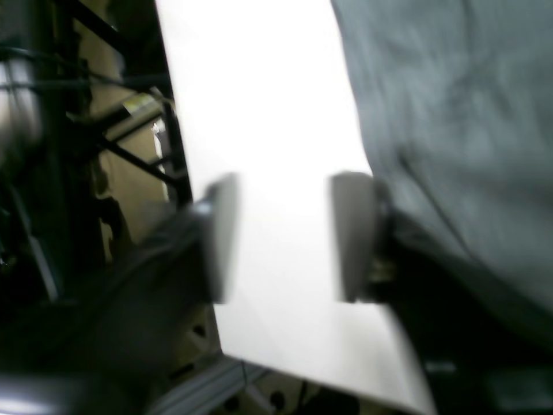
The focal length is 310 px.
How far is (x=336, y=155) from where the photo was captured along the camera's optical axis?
0.20 meters

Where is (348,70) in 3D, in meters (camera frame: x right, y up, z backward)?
(0.044, 0.082, -0.187)

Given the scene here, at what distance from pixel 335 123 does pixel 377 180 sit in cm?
4.7

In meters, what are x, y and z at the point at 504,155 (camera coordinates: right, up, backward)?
(0.105, 0.024, -0.139)

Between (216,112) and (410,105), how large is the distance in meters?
0.18

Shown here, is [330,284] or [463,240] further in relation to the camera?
[330,284]

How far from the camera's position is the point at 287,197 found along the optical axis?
239mm

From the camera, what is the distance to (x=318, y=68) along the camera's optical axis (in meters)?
0.20

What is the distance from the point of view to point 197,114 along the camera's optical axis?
313mm

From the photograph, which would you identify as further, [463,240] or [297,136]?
[297,136]

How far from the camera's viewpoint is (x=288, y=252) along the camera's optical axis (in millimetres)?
246

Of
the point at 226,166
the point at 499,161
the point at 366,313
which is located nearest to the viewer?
the point at 499,161

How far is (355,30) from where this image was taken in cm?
18.0

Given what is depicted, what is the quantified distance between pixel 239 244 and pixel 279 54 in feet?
0.53

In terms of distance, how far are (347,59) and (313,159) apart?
6.5cm

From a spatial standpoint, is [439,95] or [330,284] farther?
[330,284]

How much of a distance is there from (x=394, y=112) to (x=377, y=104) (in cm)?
1.2

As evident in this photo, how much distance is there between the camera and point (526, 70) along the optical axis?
129 millimetres

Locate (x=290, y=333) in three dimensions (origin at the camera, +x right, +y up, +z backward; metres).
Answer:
(0.011, -0.104, -0.256)

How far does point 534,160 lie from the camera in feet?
0.43

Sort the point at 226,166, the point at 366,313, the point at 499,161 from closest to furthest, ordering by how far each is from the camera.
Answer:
the point at 499,161 < the point at 366,313 < the point at 226,166

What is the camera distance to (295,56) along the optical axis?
214 mm

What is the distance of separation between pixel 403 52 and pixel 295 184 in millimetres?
108
